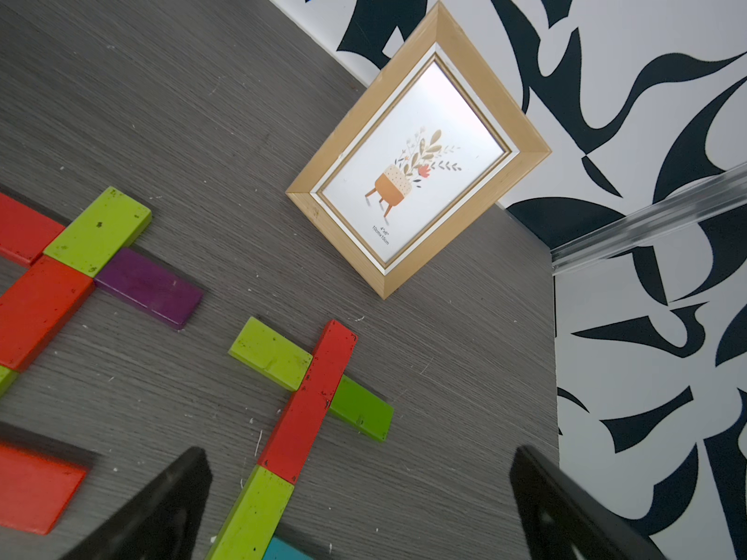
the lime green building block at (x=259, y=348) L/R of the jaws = left
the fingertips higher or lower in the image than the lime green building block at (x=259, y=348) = lower
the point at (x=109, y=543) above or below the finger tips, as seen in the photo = below
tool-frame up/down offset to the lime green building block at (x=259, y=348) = 2.5 inches down
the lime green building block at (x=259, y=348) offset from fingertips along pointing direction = 5.2 inches
